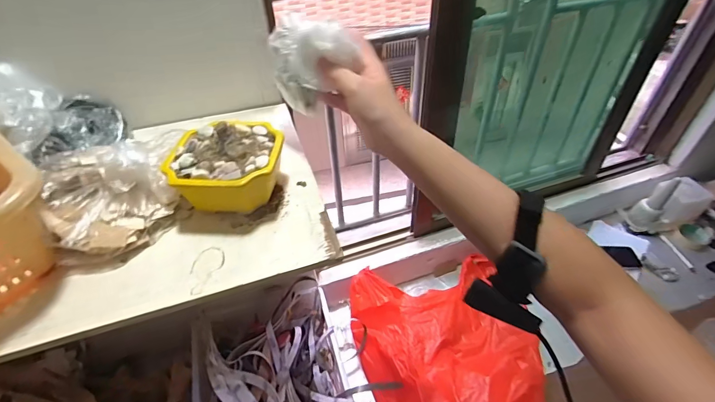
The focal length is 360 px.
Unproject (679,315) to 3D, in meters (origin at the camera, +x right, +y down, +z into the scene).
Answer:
(0.750, 0.268, 0.842)

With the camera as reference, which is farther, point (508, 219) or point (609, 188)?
point (609, 188)

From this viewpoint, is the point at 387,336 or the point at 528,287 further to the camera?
the point at 387,336

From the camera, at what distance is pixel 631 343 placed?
0.27 meters

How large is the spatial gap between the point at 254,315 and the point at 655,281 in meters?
1.09

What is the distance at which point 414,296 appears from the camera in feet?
3.15

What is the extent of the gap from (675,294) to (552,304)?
976 mm

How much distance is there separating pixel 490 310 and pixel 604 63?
0.92m

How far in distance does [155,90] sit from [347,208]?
2.044 ft

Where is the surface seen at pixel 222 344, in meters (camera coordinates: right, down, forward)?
(-0.291, 0.310, 0.781)

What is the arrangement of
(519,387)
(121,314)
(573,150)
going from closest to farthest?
(121,314)
(519,387)
(573,150)

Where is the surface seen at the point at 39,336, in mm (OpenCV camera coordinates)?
(-263, 112, 298)

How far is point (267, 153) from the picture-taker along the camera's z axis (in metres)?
0.36

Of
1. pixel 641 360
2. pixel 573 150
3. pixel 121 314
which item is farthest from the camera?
pixel 573 150

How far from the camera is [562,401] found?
720 millimetres

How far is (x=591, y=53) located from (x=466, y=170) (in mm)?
863

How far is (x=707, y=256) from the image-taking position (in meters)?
1.04

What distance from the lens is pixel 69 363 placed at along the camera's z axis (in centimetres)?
69.0

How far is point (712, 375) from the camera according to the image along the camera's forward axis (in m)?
0.24

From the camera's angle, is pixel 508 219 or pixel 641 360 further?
pixel 508 219

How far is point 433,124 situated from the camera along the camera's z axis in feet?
2.44

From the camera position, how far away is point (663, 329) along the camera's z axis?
0.858 ft

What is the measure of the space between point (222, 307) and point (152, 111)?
1.533 feet
